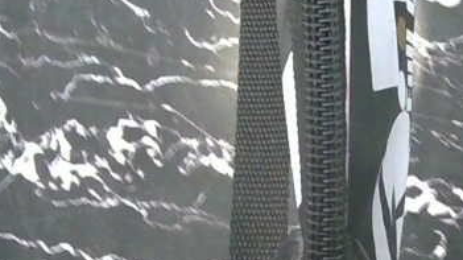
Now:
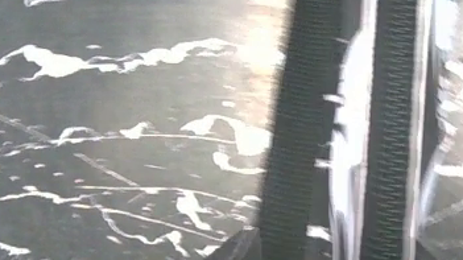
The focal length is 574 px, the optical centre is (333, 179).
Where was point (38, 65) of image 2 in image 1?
out of view
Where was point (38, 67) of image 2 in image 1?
out of view
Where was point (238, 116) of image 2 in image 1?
out of view
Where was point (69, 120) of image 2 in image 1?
out of view
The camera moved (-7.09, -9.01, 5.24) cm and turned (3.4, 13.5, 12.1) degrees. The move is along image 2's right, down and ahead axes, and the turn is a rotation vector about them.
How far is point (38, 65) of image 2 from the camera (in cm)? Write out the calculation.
Same point in image 1: out of view, so can't triangulate
Depth by eye: about 29.0 cm
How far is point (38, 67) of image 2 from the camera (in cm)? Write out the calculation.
Same point in image 1: out of view, so can't triangulate
Depth by eye: about 29.0 cm
